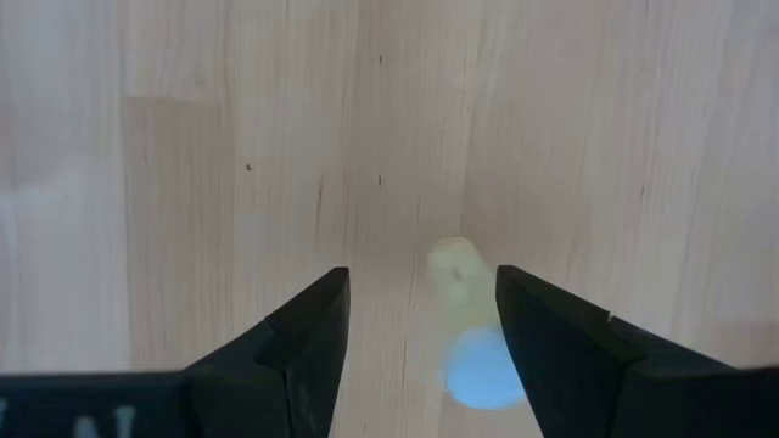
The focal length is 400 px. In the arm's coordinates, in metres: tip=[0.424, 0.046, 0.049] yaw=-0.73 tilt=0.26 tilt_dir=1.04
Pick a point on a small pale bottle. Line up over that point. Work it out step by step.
Small pale bottle: pixel (460, 319)
Spot straight below the gripper: (420, 249)
Gap right in the picture ≈ 0.017 m
Gap up in the picture ≈ -0.029 m
Picture right, in the arm's axes = (cos(yaw), sin(yaw)) = (cos(-0.73), sin(-0.73)) = (0.745, -0.667)
Picture up, in the arm's axes = (-sin(yaw), cos(yaw)) = (0.667, 0.745)
Move = gap right · picture right + gap up · picture up = 0.017 · (0.745, -0.667) + (-0.029) · (0.667, 0.745) = (-0.007, -0.033) m
Goal = tip + move = (0.424, 0.046) + (-0.007, -0.033) = (0.417, 0.013) m
Length of the move = √((-0.007)² + (-0.033)²) = 0.034 m
Already lined up (within 0.02 m)? 0.034 ≥ 0.02, so no
